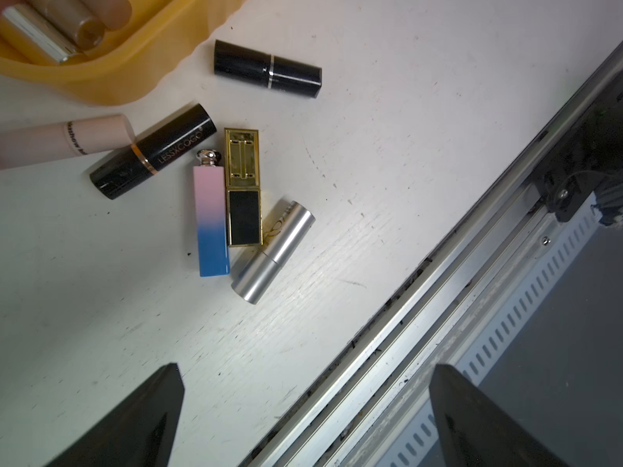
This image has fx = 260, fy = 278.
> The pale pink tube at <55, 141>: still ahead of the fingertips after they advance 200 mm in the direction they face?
nope
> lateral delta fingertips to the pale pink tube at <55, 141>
For the pale pink tube at <55, 141>: 14.9 cm to the left.
